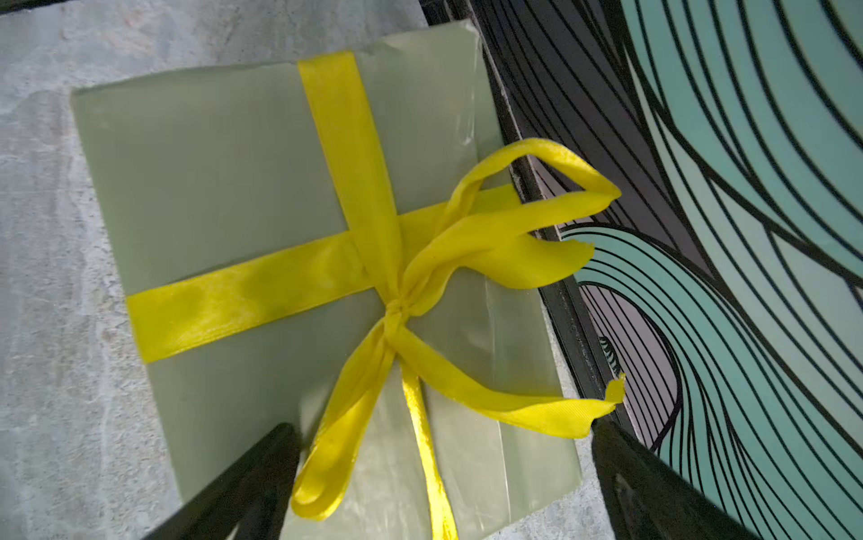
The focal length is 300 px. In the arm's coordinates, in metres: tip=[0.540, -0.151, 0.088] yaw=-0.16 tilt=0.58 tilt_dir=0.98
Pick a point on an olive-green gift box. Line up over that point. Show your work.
Olive-green gift box: pixel (210, 163)
Going straight down, the gripper lands at: (434, 428)
Offset right in the image ≈ -0.070 m
Offset up in the image ≈ 0.079 m
Image right, in the arm's axes = (cos(yaw), sin(yaw)) = (cos(-0.16), sin(-0.16)) = (0.987, -0.159)
Image up, in the arm's axes = (-sin(yaw), cos(yaw)) = (0.159, 0.987)
Move = offset right · image right + offset up · image up = -0.070 · (0.987, -0.159) + 0.079 · (0.159, 0.987) = (-0.057, 0.089) m
Goal = tip + move = (0.540, -0.151) + (-0.057, 0.089) = (0.483, -0.062) m
Distance to move = √((-0.057)² + 0.089²) = 0.106 m
Lined up before the move (within 0.02 m)? 0.106 ≥ 0.02, so no
